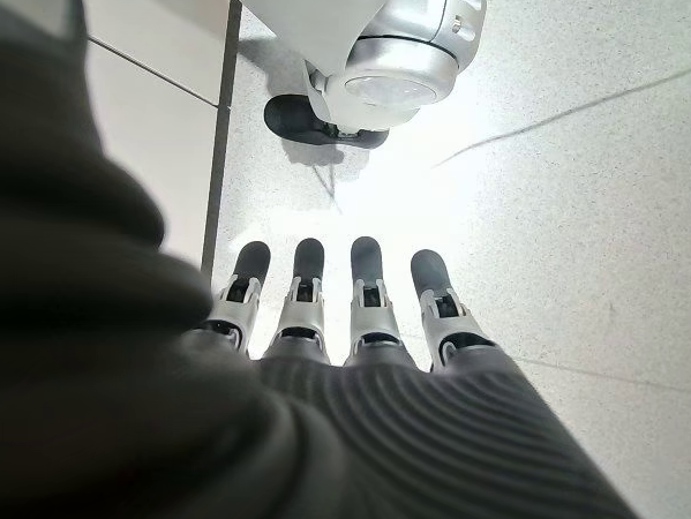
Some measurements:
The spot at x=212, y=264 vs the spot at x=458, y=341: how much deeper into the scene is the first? approximately 40.3 cm
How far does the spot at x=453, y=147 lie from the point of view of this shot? approximately 46.8 cm
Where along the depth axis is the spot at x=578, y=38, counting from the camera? approximately 44.0 cm
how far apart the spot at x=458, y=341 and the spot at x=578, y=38 approximately 51.8 cm
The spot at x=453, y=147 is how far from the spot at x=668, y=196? approximately 27.0 cm
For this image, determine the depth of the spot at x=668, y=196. approximately 46.8 cm
